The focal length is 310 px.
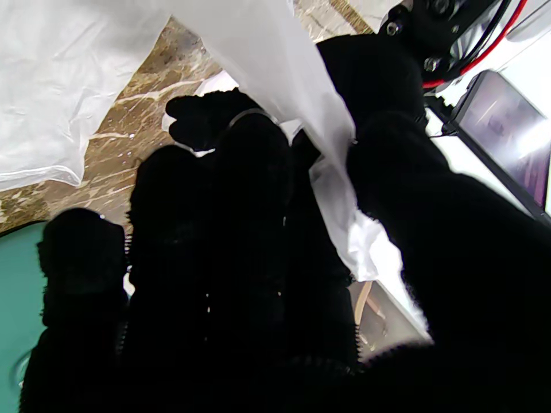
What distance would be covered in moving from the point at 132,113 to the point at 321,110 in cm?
20.0

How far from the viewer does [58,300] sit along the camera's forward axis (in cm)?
8.5

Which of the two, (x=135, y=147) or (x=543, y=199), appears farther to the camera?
(x=543, y=199)

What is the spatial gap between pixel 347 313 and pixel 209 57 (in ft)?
0.776

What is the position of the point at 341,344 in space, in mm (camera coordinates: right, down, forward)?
(19, 41, 96)

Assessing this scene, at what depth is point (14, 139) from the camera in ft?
0.508

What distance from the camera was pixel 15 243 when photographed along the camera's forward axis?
23.1cm

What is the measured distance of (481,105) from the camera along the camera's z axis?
33.94 inches

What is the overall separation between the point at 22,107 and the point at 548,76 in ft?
5.227

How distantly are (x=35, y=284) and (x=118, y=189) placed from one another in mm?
152

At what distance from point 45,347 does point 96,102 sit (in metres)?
0.153

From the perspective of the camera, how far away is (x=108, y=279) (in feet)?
0.275

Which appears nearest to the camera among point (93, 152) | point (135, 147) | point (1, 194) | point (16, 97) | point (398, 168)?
point (398, 168)

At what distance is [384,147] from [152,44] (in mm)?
172

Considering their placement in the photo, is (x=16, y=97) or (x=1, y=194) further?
(x=1, y=194)

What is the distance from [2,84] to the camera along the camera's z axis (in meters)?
0.126

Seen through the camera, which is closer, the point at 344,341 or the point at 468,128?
the point at 344,341

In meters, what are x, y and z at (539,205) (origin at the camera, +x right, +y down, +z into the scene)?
(0.578, -0.003, 0.757)

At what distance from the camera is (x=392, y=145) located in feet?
0.260

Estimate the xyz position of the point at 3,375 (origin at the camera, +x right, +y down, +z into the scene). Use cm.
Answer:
(-17.1, 10.7, 17.7)

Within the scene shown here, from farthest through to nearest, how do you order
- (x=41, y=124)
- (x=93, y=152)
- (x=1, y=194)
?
(x=93, y=152), (x=1, y=194), (x=41, y=124)

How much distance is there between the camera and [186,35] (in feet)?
0.681

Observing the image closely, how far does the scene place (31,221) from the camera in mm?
255
